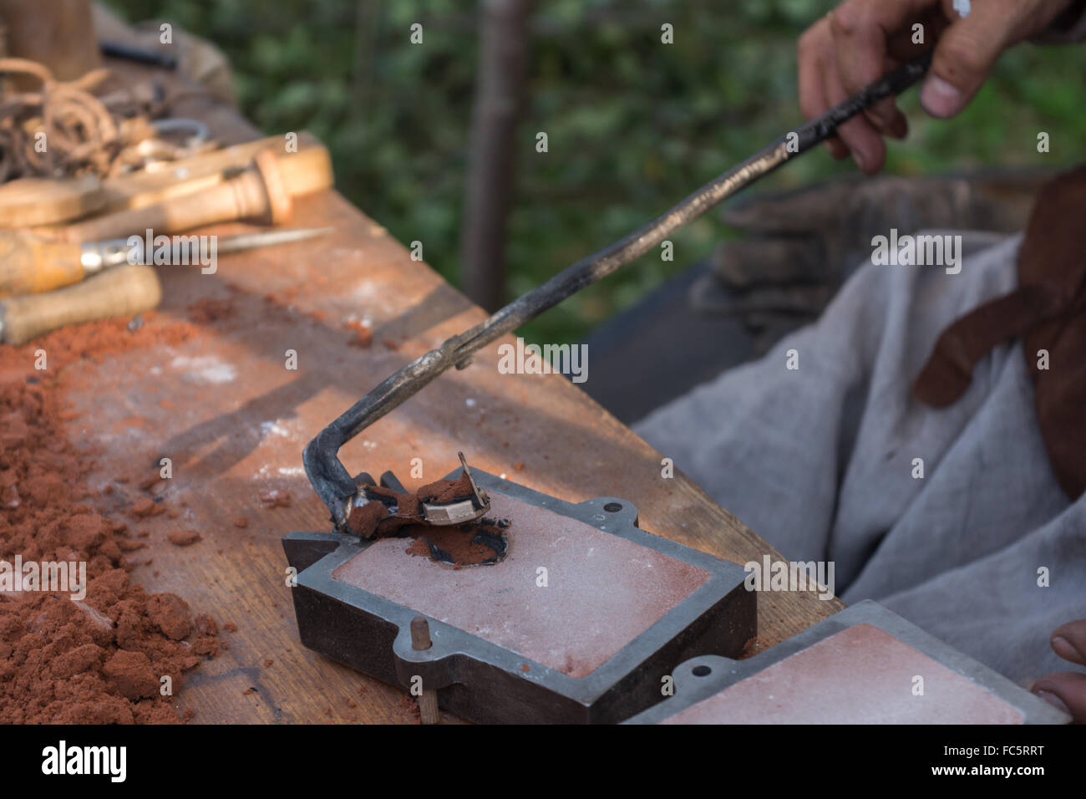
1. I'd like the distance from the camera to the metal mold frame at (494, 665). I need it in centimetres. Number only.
68
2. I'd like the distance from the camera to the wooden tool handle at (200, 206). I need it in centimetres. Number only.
102
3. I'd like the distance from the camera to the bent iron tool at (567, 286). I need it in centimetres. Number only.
81
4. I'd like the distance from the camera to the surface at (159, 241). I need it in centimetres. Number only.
100
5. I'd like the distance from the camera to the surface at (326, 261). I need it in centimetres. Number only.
101
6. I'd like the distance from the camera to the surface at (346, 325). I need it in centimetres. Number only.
94
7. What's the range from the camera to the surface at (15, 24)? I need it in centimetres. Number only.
112
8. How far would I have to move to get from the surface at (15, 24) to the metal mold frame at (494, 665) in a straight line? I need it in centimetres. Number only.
65
